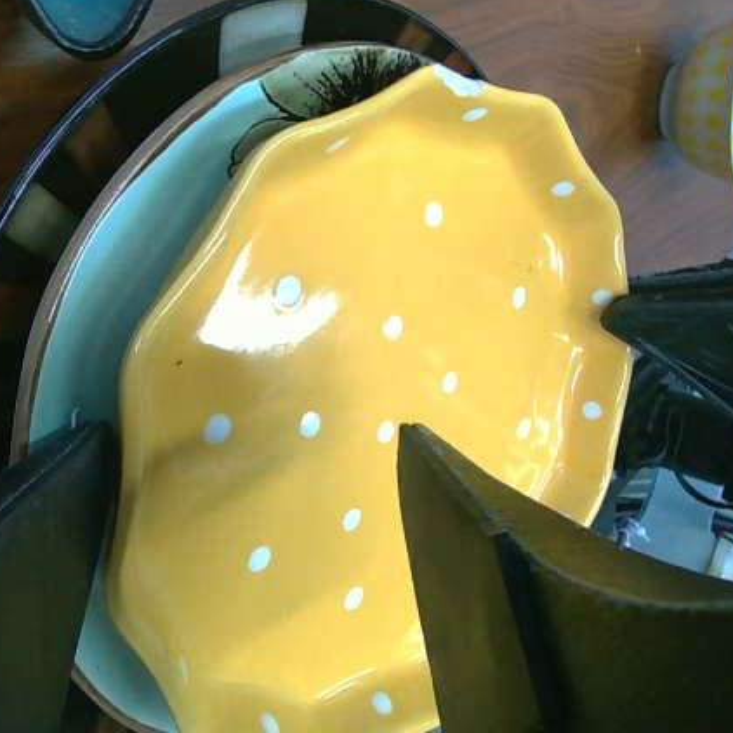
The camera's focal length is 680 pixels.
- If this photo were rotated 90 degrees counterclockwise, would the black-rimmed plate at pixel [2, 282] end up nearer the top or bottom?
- bottom
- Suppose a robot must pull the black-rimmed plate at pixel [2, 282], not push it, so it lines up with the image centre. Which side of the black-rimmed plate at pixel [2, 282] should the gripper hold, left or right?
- right
